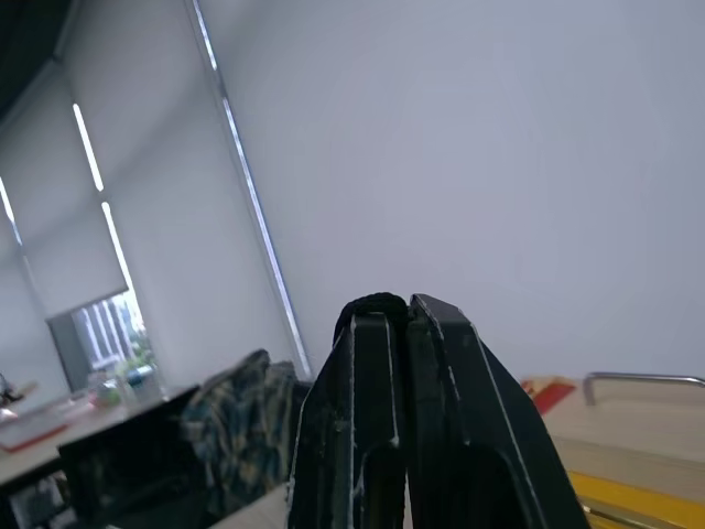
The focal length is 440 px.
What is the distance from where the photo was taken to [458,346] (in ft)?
0.235

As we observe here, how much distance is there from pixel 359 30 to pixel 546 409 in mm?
848

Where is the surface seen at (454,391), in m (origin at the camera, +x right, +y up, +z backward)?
(0.015, -0.019, -0.064)

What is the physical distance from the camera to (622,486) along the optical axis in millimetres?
327

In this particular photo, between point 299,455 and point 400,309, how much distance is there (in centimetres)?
3.6

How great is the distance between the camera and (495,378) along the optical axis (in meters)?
0.067

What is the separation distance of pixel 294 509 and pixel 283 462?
1110 mm

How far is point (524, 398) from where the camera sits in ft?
0.215

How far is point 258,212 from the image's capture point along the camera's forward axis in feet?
4.188

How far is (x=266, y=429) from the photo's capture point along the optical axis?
1.089 m

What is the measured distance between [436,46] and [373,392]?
0.897 m

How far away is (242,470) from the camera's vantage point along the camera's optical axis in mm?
1103

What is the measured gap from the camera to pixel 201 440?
1.132 metres

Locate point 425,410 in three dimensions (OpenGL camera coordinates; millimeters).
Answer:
(11, -22, -66)

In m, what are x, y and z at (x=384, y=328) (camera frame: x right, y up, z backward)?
(0.006, -0.012, -0.078)

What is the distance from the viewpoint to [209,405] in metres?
1.150
